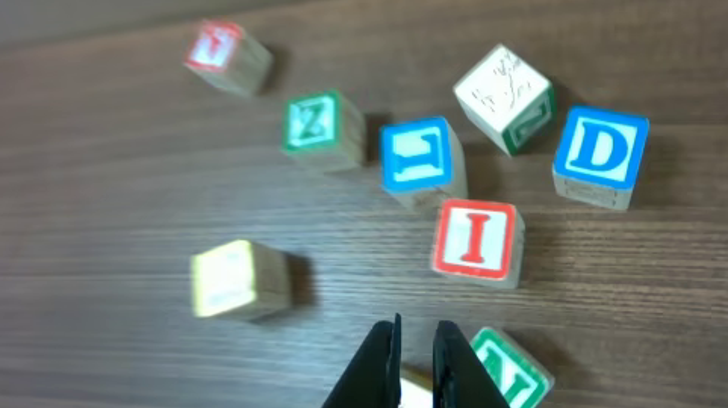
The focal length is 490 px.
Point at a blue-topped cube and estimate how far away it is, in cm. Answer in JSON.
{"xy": [604, 135], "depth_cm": 18.9}
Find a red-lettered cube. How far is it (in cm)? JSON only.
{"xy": [479, 239], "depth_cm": 19.1}
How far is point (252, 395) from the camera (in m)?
0.230
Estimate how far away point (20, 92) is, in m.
0.378
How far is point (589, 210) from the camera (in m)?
0.211
